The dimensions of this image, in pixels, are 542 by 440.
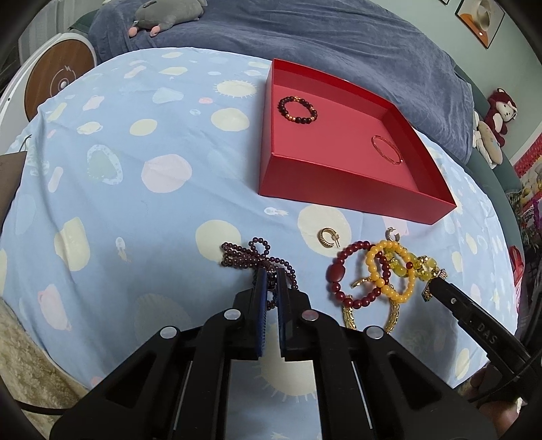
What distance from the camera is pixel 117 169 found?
15.2cm

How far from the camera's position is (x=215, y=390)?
0.129 ft

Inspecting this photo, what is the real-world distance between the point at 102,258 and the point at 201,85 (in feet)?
0.880

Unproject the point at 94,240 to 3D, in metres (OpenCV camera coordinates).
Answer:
(-0.136, 0.016, 0.117)

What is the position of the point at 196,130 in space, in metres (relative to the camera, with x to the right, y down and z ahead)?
(-0.080, -0.095, 0.198)

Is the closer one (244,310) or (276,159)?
(244,310)

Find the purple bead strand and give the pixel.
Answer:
[257,257]

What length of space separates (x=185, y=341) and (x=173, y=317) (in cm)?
6.0

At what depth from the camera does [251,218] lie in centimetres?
16.3

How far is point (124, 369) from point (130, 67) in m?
0.478

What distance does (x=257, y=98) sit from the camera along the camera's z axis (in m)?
0.259

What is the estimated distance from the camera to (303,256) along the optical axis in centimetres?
15.8

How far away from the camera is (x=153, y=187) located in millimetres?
154

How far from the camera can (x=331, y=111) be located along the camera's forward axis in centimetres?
29.0

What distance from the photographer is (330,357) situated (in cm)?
5.2

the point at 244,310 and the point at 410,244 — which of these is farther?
the point at 410,244

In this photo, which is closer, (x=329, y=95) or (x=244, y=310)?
(x=244, y=310)

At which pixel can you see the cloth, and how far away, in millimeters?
(136, 203), 143 millimeters

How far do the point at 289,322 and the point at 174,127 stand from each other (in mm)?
218
